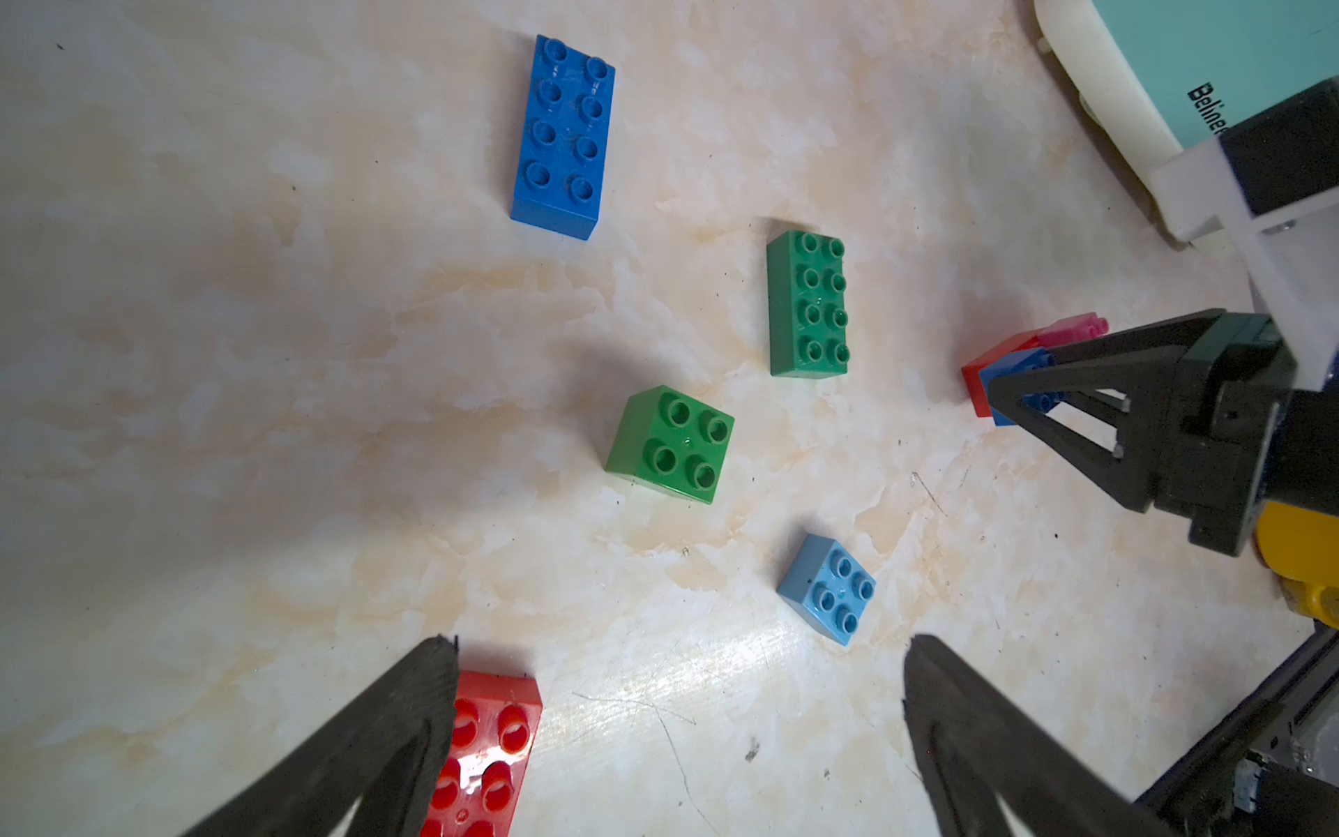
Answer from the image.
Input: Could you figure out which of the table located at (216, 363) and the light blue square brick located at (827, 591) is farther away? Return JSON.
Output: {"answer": "light blue square brick"}
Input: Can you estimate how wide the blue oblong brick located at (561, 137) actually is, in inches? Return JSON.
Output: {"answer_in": 1.3}
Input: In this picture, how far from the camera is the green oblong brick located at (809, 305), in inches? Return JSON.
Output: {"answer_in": 8.5}
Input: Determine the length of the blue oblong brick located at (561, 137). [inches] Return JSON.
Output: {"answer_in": 2.6}
